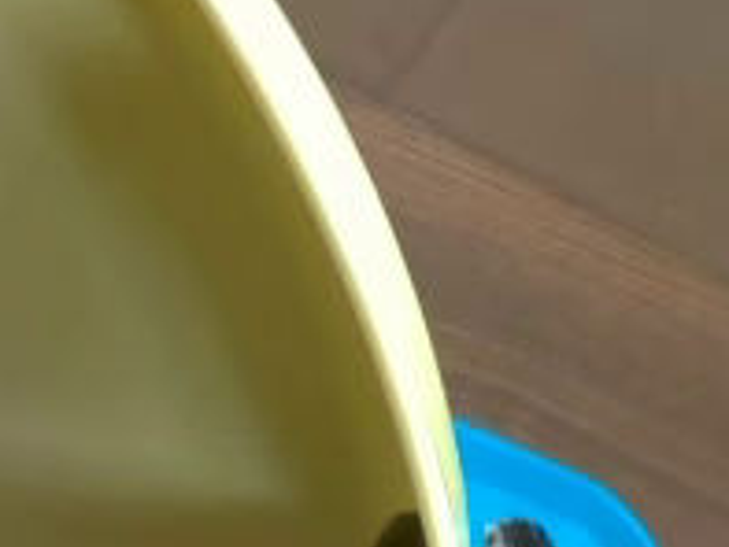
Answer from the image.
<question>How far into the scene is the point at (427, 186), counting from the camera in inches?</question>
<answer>Around 23.7 inches.</answer>
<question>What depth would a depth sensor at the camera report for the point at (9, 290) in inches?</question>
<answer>The depth is 5.1 inches.</answer>
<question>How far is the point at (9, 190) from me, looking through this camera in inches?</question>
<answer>Roughly 5.0 inches from the viewpoint.</answer>
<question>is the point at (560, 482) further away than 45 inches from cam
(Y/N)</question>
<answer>N.</answer>
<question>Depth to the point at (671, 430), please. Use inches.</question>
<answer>It's 23.3 inches away.</answer>
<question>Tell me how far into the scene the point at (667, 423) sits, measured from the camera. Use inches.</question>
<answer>About 23.3 inches.</answer>
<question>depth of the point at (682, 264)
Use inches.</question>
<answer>About 27.0 inches from the camera.</answer>
